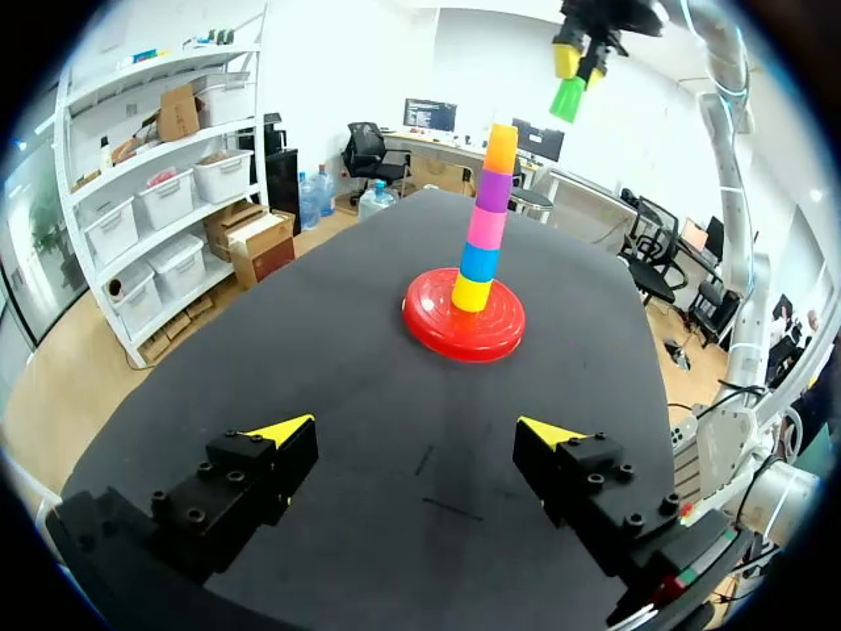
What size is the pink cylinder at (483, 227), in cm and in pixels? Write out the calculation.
Actual span ≈ 3.9 cm
Edges: (469, 224), (502, 233)
Span in the image = √((502 − 469)² + (233 − 224)²) = 34 px
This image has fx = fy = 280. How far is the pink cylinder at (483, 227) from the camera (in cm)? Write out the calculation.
Depth = focal length × actual span / span in the image = 280 × 3.9 / 34 = 32.1 cm
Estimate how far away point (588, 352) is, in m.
0.372
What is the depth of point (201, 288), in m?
1.196
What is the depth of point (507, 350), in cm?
34.3
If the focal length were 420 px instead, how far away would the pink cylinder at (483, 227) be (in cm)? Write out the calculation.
Depth = focal length × actual span / span in the image = 420 × 3.9 / 34 = 48.2 cm
